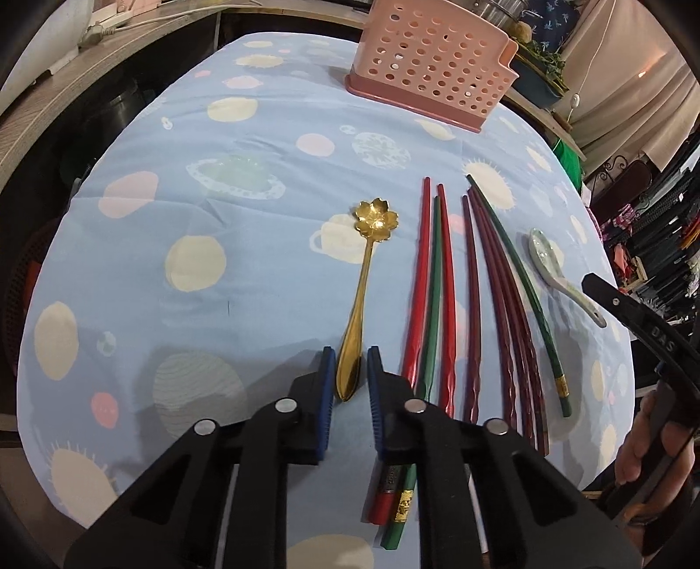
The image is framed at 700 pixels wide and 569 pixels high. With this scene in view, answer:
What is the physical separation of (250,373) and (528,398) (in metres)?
0.18

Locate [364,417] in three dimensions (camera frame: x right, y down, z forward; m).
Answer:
(0.007, 0.065, 0.120)

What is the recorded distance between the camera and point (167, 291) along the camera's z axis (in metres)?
0.12

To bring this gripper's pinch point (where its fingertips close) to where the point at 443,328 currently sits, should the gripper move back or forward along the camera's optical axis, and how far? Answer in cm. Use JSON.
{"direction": "forward", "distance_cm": 2.2}

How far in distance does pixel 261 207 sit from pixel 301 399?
11.4 cm

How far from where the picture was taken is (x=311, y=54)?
0.921ft

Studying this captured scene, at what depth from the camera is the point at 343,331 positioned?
0.14m

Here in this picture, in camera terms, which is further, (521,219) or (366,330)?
(521,219)

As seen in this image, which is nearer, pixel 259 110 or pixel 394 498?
pixel 394 498

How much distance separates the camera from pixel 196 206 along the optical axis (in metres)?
0.14

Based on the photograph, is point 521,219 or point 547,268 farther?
point 521,219

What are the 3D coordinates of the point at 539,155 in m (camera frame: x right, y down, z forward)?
(0.339, -0.232, 0.355)

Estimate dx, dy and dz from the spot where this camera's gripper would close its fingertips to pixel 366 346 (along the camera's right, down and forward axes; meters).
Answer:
(0.008, -0.003, 0.004)

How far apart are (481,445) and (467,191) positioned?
0.698ft

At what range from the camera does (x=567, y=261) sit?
0.762 ft

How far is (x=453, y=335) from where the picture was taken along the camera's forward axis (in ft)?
0.49

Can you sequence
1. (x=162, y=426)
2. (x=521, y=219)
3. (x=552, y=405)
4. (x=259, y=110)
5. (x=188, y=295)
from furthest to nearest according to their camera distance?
1. (x=521, y=219)
2. (x=259, y=110)
3. (x=552, y=405)
4. (x=188, y=295)
5. (x=162, y=426)

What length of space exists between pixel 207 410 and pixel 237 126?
0.20 metres

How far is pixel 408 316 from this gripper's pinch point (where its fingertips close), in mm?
41

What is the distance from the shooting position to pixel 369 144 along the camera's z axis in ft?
0.67

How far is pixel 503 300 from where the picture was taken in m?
0.17

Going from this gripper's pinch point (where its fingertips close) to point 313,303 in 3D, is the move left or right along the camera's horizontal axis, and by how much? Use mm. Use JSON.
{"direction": "left", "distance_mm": 19}

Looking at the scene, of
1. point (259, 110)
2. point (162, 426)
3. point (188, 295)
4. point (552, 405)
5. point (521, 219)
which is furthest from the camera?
point (521, 219)

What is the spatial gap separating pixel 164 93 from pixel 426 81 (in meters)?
0.28

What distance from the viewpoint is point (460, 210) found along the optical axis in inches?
7.98

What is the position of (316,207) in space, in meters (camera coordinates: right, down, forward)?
(-0.021, -0.048, 0.162)

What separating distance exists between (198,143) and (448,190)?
0.20 metres
